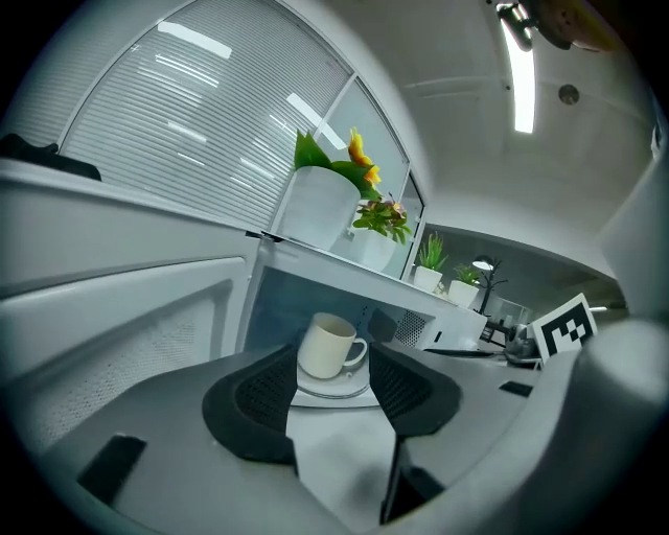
### Estimate how far from the lens pixel (238, 303) is. Report lengths in millimetres.
127 mm.

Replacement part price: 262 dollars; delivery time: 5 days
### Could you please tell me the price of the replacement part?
262 dollars

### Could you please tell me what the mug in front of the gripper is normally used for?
It is normally used for drinking beverages such as coffee or tea.

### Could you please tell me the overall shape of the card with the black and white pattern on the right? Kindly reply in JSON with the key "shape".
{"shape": "square"}

### Depth estimate for the cream cup near (330, 344), please. Report lengths in millimetres.
228 mm.

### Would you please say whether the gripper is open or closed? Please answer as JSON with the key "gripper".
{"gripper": "open"}

